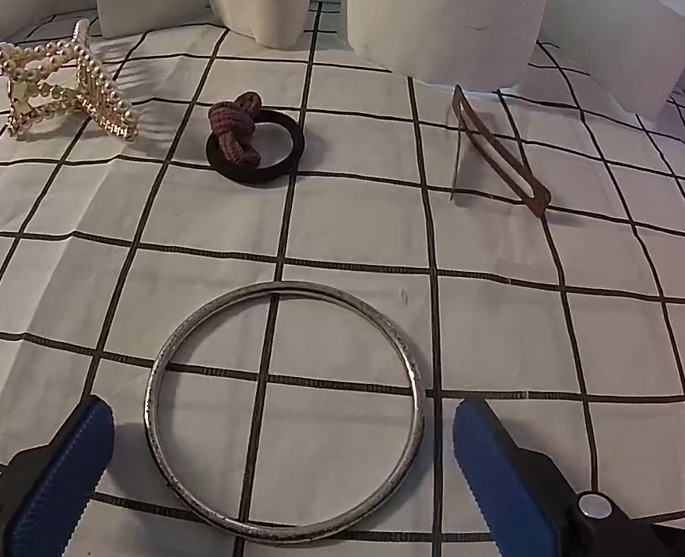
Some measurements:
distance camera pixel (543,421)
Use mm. 122 millimeters
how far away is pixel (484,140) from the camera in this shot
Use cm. 19 centimeters
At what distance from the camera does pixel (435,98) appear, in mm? 205 millimeters
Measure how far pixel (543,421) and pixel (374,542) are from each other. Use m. 0.06 meters
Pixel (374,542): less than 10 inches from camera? yes
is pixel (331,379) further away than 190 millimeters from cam no
